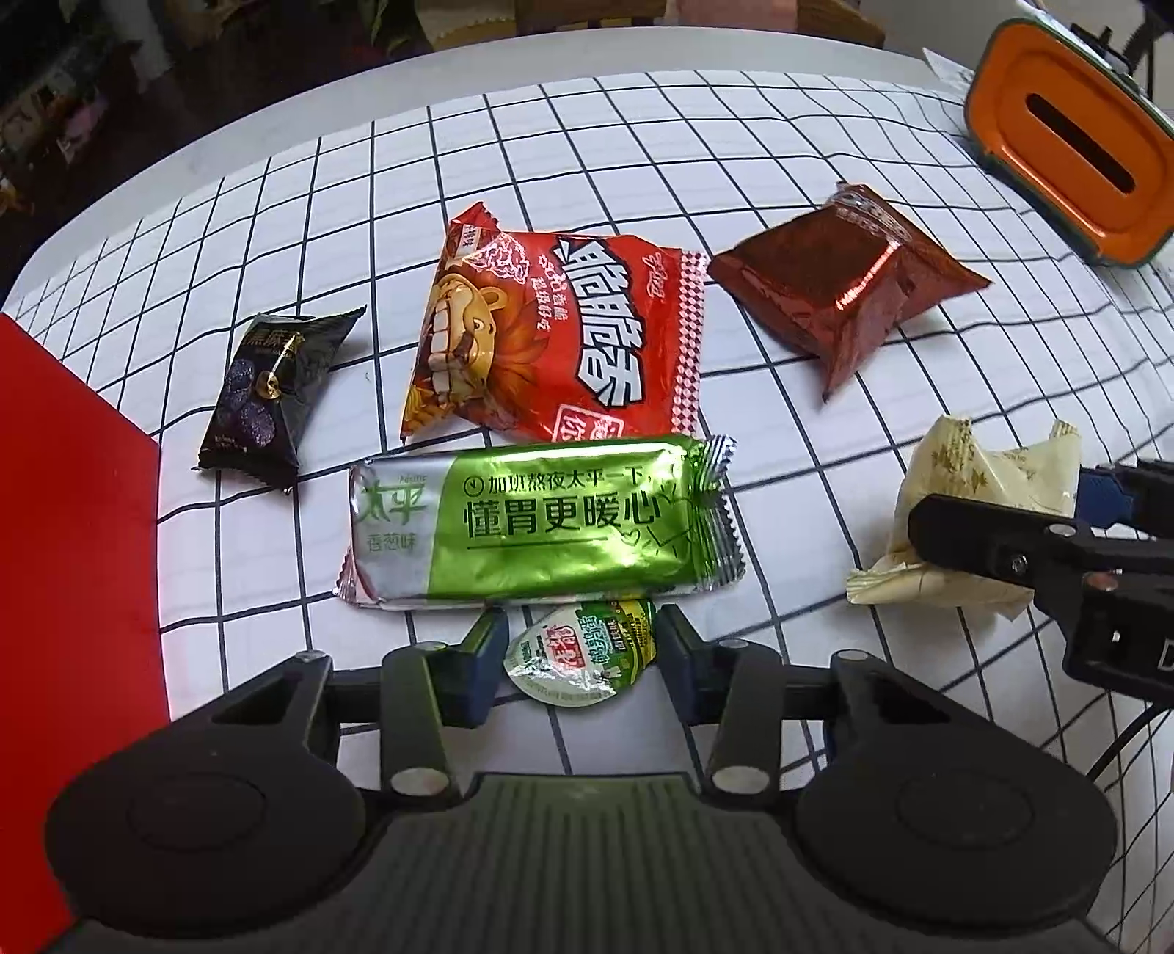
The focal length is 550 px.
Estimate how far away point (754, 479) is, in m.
0.19
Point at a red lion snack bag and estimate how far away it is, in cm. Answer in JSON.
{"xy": [558, 338], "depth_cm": 17.3}
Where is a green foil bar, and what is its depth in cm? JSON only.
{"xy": [536, 529], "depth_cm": 15.2}
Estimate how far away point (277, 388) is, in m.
0.17
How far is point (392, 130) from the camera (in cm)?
28.0
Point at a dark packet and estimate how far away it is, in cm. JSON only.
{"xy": [272, 390], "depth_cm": 16.9}
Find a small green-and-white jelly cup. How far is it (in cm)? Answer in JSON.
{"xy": [584, 650], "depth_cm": 14.5}
